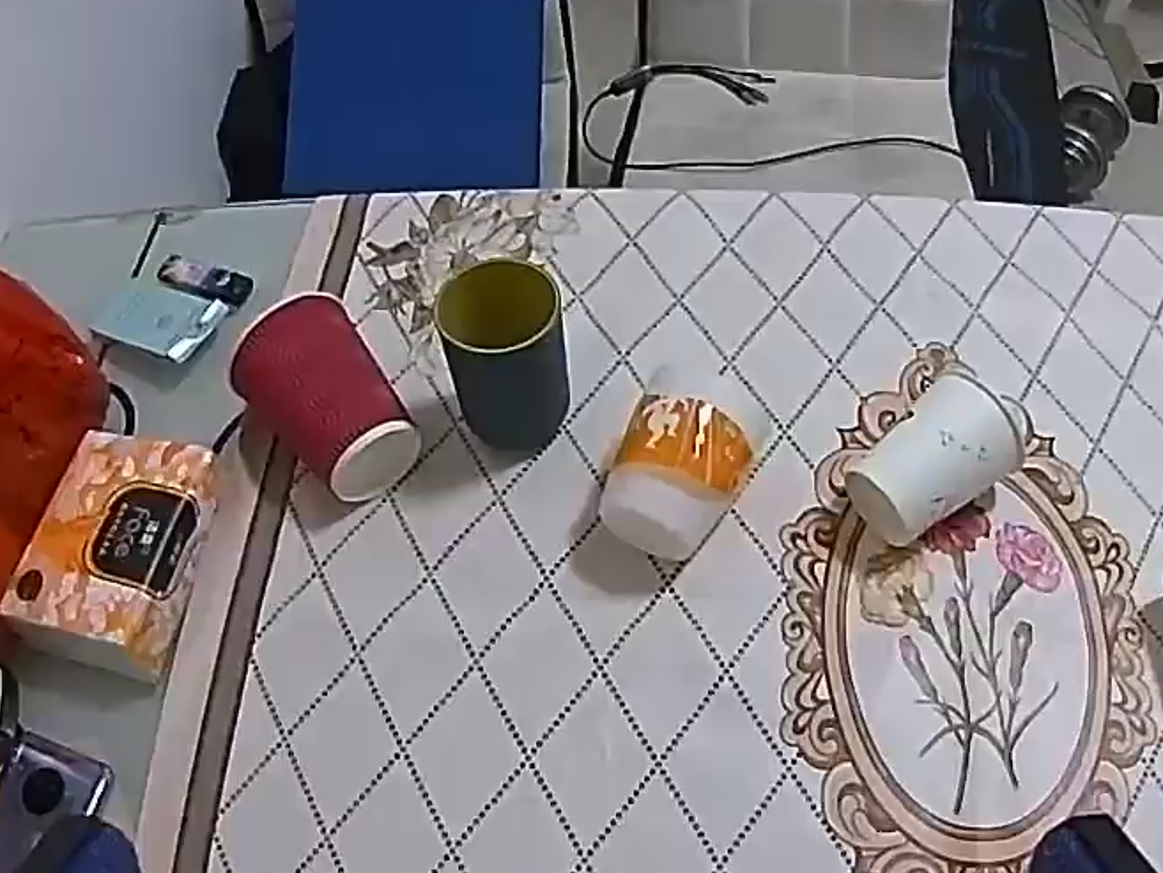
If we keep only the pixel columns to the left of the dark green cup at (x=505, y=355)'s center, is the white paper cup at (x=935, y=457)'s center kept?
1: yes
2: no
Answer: 2
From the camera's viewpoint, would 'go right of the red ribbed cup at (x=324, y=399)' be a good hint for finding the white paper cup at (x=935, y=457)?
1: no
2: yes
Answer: 2
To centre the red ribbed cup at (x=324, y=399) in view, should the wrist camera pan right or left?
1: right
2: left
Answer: 2
